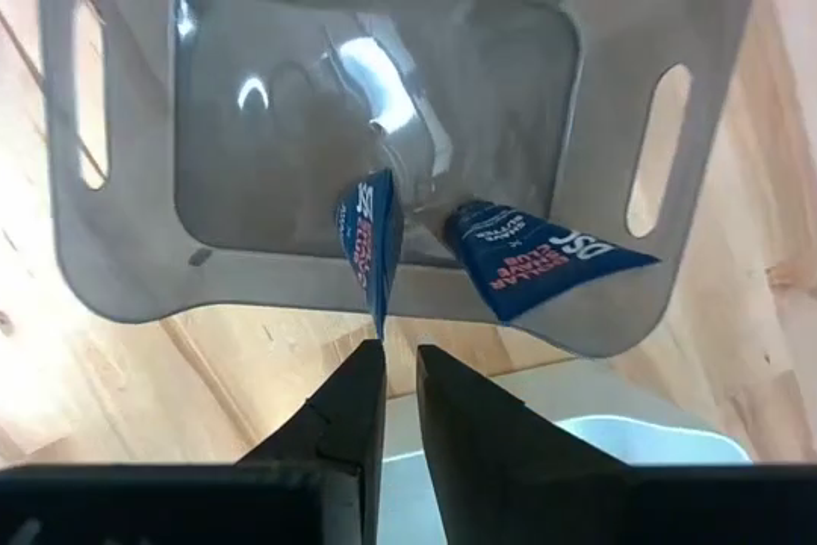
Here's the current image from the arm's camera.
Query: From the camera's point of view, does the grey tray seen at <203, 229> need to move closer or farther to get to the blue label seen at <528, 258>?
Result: Closer.
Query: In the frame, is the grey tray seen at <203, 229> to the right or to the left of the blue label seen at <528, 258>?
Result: Left.
